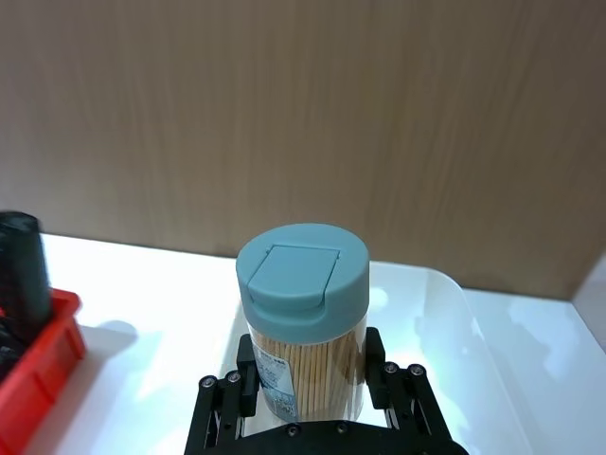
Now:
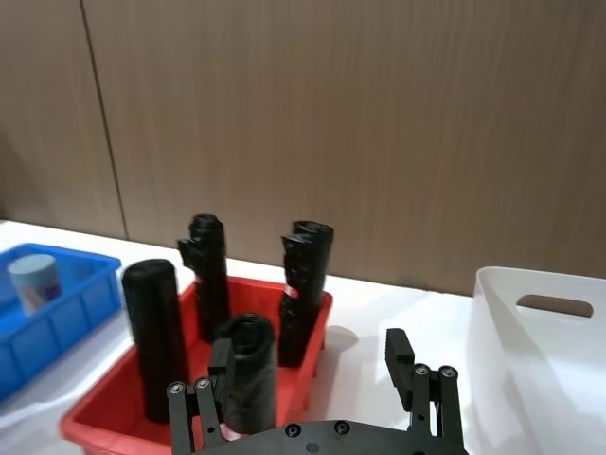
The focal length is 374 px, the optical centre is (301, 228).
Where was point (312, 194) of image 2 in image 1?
[90, 152]
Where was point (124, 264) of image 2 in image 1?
out of view
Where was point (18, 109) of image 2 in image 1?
out of view
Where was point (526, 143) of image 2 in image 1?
[331, 91]
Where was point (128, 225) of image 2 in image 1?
out of view
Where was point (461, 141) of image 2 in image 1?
[255, 86]
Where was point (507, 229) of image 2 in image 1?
[321, 194]
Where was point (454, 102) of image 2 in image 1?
[238, 32]
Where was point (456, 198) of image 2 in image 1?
[261, 158]
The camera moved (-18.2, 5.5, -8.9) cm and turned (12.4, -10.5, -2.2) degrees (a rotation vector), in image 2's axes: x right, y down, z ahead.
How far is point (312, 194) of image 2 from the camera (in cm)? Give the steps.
In image 1: (90, 152)
Lens distortion: small
Without the rotation = (90, 152) rotated by (-12.4, 10.5, 2.2) degrees = (177, 231)
Parallax in x = 177 - 312 = -135 px
Pixels from centre = 177 - 301 = -124 px
Depth = (focal length × move right - pixels from centre × move ahead) / parallax = (374 × (-18.2) - (-124) × (-8.9)) / (-135) = (-6806.8 - 1103.6) / (-135) = -7910.4 / (-135) = 58.6 cm
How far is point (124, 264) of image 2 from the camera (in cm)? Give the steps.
In image 1: out of view, so can't triangulate
Depth ≈ 64.9 cm
